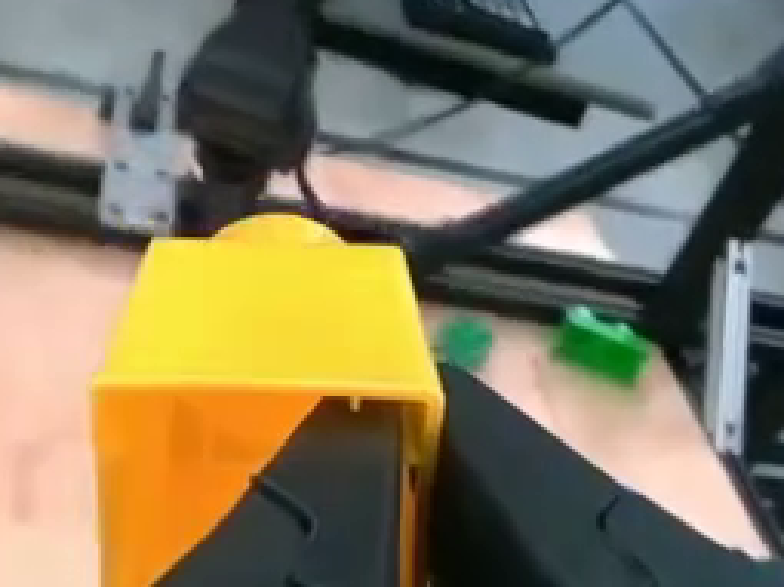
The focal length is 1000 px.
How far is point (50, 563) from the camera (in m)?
0.47
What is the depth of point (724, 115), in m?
0.66
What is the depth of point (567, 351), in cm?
72.6
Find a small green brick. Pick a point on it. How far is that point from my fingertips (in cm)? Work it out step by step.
Where the fingertips would meet: at (401, 396), depth ≈ 11.0 cm
Small green brick: at (597, 345), depth ≈ 71.7 cm
Forward = object depth - fingertip depth = 71.7 - 11.0 = 60.7 cm
Right of the fingertips ≈ 19.8 cm
Down from the fingertips ≈ 7.0 cm
Total distance = sqrt(forward^2 + right^2 + down^2) = sqrt(60.7^2 + 19.8^2 + 7.0^2) = 64.2 cm
